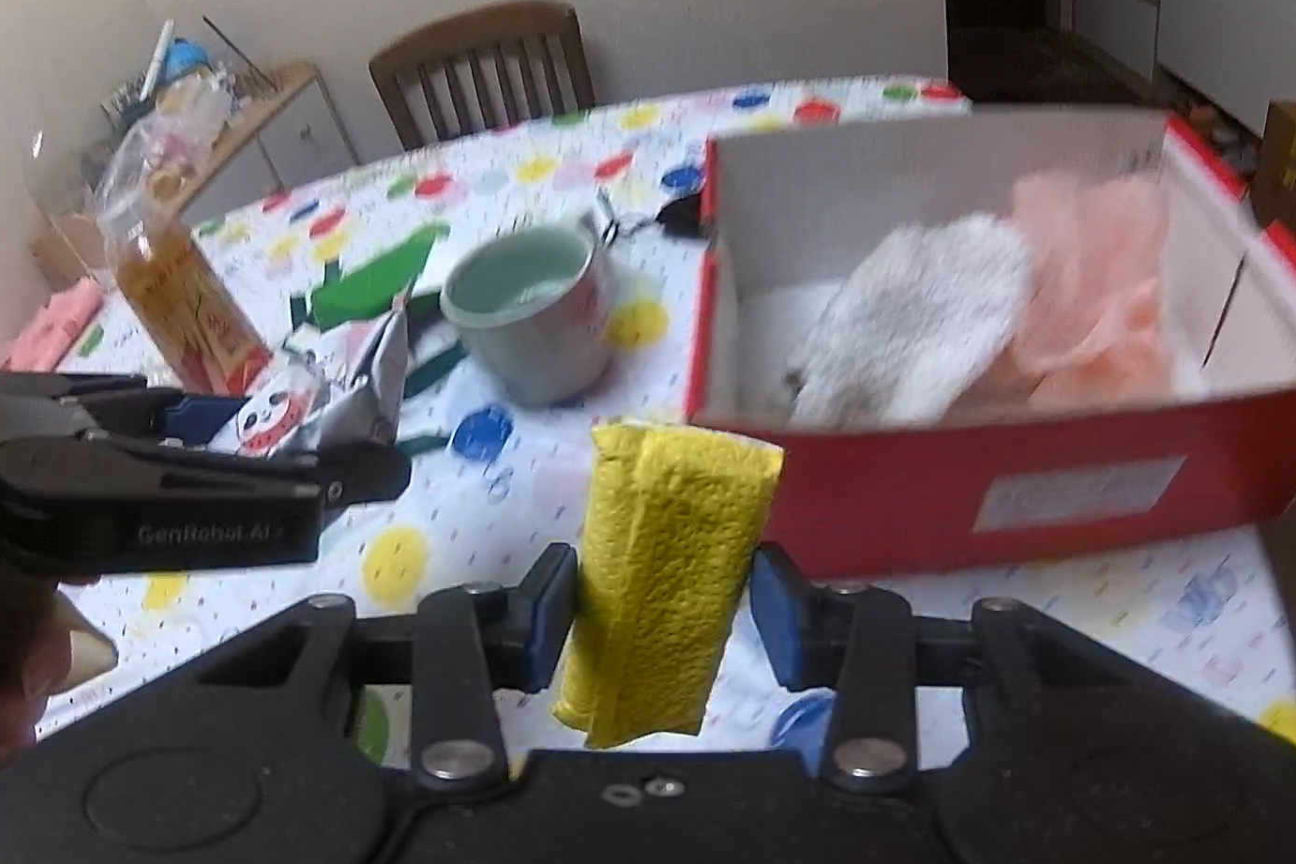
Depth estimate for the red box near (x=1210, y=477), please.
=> 20.4 centimeters
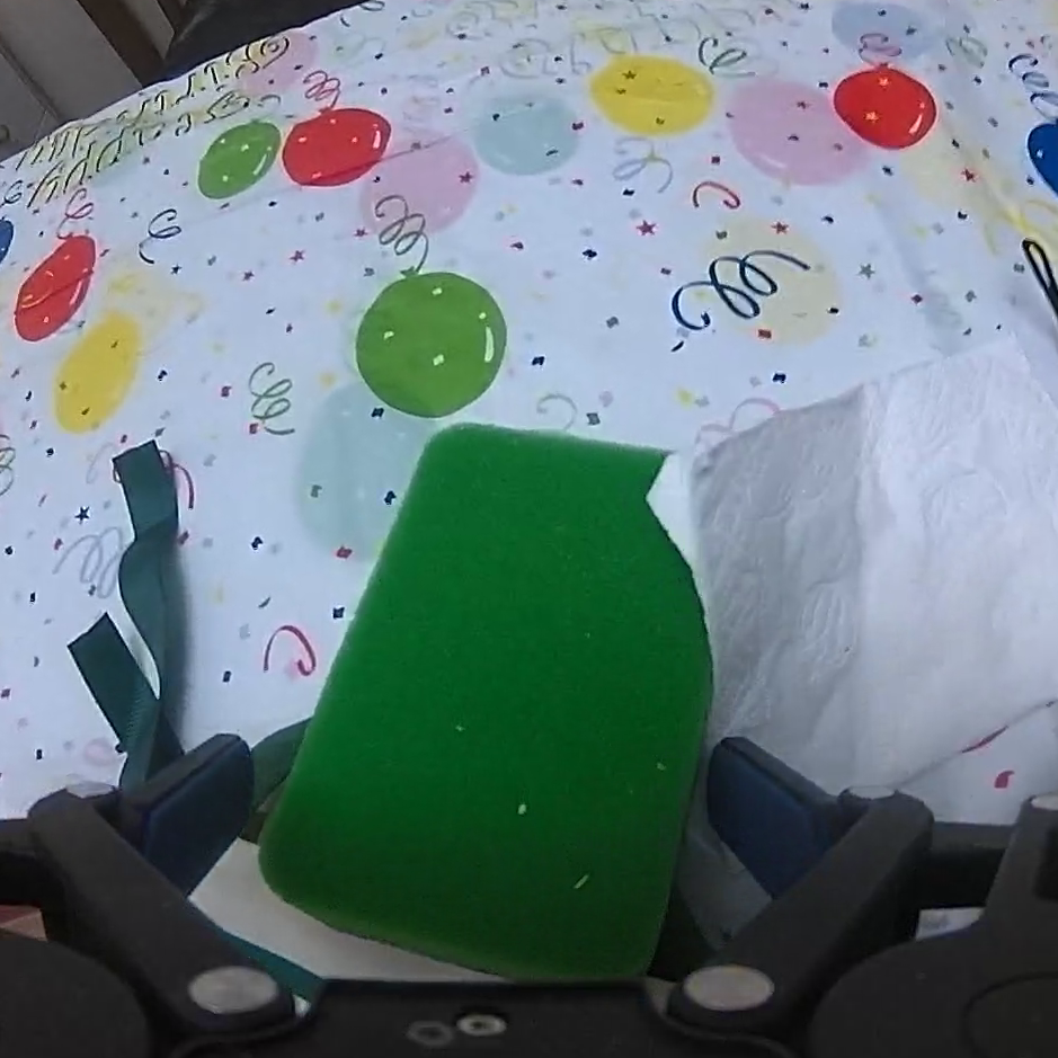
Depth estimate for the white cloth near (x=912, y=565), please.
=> 17.0 centimeters
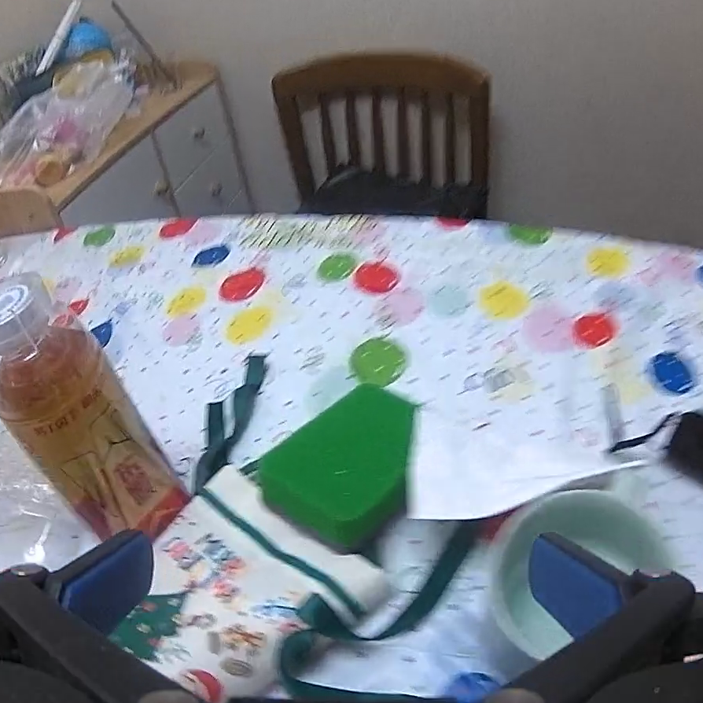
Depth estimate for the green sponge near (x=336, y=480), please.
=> 30.1 centimeters
